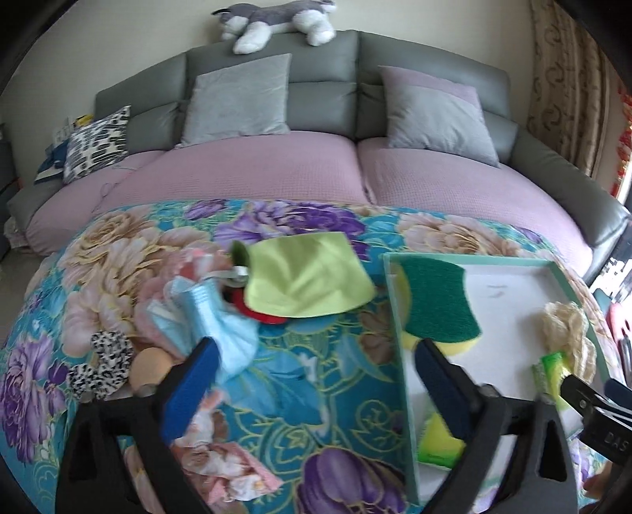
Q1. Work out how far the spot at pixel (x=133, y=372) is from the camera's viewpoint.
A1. 0.158 m

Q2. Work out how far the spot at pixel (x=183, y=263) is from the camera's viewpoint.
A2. 0.171 m

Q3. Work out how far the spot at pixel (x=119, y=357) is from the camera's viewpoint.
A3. 0.153 m

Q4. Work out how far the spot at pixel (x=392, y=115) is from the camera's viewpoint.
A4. 0.627 m

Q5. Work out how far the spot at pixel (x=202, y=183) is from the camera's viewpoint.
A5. 0.446 m

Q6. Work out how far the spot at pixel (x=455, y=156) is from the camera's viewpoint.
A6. 0.594 m

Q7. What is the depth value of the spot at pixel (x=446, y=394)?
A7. 0.074 m

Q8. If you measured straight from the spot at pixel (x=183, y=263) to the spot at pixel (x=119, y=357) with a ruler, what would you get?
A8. 0.109 m

